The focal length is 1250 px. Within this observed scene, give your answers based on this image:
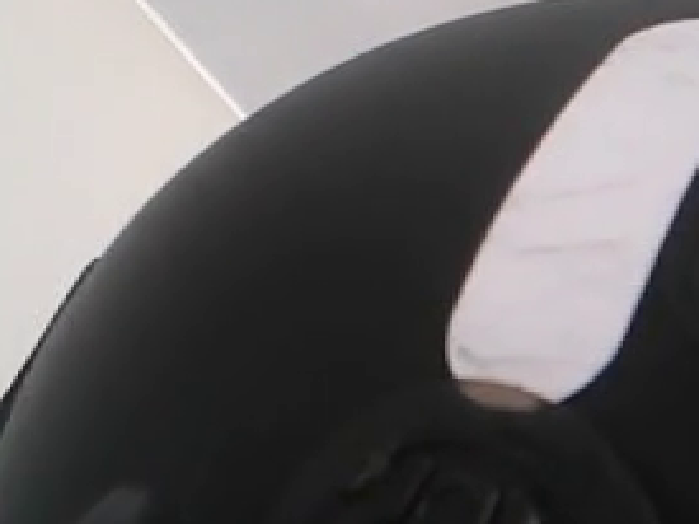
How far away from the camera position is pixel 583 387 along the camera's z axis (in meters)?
0.091

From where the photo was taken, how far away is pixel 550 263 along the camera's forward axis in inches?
3.90

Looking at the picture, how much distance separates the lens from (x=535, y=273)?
99mm

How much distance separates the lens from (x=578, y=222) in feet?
0.331

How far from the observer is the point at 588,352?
9.2 centimetres
